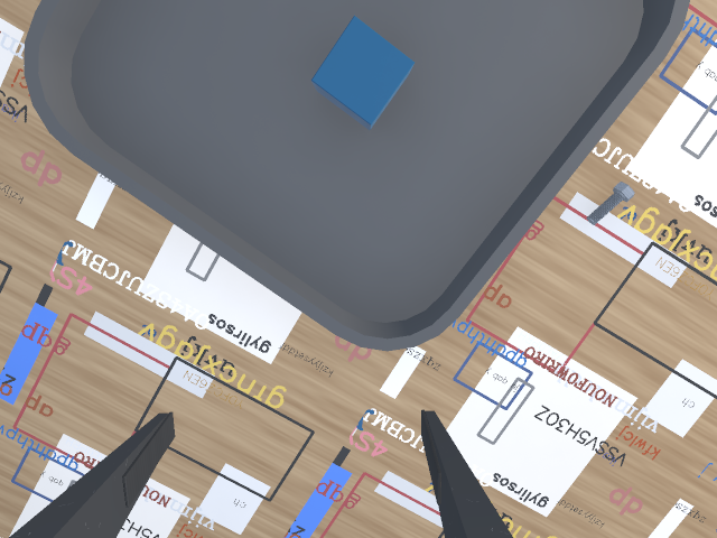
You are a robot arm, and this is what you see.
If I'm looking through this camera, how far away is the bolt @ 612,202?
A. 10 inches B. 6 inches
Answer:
A
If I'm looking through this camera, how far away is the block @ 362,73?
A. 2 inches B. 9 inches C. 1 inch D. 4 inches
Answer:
B
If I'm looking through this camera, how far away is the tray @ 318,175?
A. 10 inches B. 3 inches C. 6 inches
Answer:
A
